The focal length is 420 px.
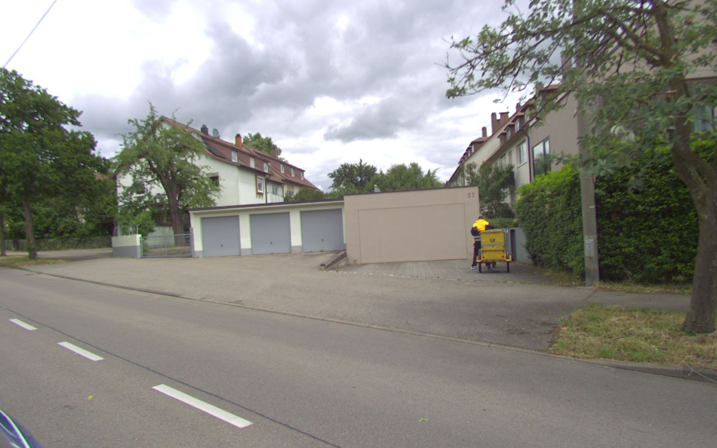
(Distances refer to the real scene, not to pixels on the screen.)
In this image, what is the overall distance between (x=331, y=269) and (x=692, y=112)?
1174 centimetres

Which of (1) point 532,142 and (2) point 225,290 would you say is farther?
(1) point 532,142

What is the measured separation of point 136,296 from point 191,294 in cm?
176

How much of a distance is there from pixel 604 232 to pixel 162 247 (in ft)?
93.5

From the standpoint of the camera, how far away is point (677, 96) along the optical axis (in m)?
3.92

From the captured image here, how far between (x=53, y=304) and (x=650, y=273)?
1349 centimetres

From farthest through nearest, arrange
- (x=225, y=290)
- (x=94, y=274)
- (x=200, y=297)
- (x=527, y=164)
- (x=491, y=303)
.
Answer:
(x=527, y=164)
(x=94, y=274)
(x=225, y=290)
(x=200, y=297)
(x=491, y=303)

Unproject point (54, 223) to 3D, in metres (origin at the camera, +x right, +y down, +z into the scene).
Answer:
(-30.46, -0.03, 41.27)

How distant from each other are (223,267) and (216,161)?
65.6 feet

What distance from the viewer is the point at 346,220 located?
1915 centimetres

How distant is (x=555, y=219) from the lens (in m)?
11.0

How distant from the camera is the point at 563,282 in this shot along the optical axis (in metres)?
9.63

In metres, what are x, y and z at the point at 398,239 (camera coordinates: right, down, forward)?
(1.80, 0.70, 18.83)

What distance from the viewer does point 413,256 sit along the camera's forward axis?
18721 mm

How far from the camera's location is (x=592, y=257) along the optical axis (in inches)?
346

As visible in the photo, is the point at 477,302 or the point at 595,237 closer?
the point at 477,302

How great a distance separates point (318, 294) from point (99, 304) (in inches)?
209

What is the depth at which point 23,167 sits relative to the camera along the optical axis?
2026cm

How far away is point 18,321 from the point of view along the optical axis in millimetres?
7917

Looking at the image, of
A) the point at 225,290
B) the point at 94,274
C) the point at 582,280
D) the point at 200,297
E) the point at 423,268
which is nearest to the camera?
the point at 582,280

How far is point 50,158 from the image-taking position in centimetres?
2181

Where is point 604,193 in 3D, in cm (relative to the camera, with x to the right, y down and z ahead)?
(514, -61, 882)

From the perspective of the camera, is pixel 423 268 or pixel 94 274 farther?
pixel 94 274
